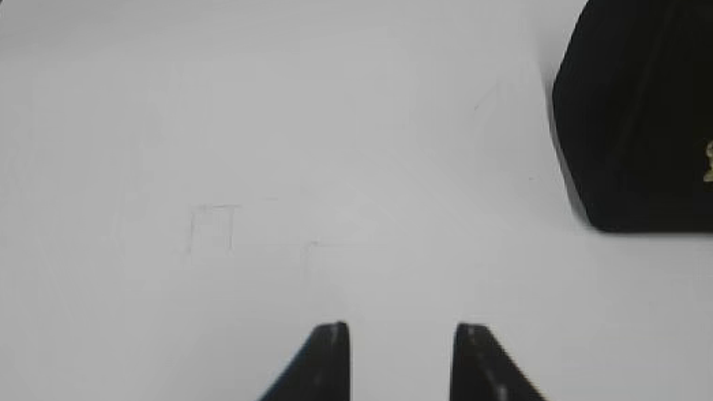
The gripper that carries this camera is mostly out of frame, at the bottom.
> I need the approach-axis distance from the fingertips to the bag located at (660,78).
About 296 millimeters, forward only.
